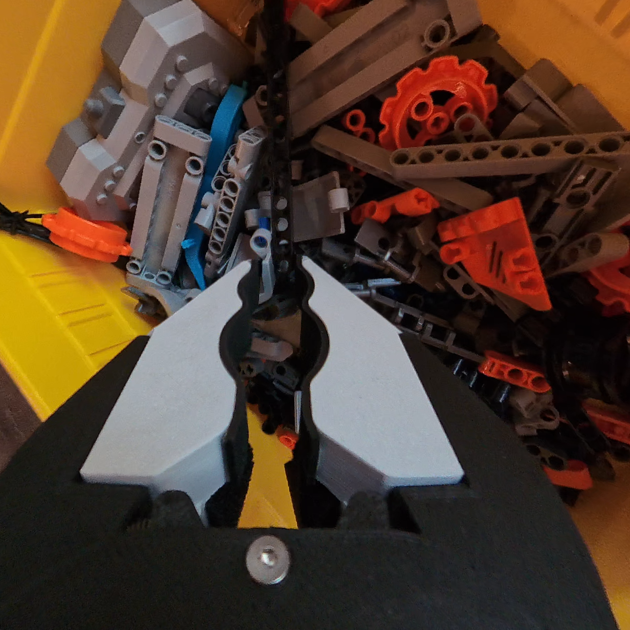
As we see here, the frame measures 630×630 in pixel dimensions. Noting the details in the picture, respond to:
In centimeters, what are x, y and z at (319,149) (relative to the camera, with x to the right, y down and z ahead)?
(0.0, -6.7, 14.9)

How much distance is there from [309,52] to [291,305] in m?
0.10

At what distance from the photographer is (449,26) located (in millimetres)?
122

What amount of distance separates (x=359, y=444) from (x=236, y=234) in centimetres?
12.4

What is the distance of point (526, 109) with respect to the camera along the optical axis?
0.13 metres

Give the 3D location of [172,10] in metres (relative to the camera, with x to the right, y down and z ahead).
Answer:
(-0.052, -0.109, 0.125)

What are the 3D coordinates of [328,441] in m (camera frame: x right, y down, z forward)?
(0.002, 0.023, 0.071)

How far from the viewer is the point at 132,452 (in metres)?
0.07

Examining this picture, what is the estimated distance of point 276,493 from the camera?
0.18 metres

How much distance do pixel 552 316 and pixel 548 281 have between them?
0.01 metres

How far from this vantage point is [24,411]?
4.885ft

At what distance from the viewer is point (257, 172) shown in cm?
15.0

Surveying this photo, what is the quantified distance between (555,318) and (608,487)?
8.0 cm

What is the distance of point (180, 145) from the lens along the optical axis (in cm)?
14.6

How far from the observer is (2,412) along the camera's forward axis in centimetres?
154.1

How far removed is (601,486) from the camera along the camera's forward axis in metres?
0.17

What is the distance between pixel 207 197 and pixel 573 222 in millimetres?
133

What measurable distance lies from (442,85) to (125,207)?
144 mm
